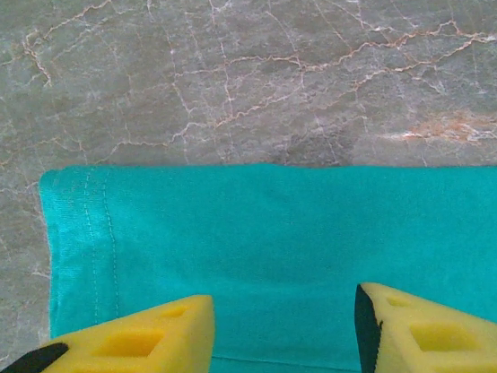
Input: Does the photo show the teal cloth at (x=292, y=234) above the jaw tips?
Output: Yes.
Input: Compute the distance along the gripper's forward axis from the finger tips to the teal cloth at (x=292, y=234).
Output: 2.7 cm in the pointing direction.
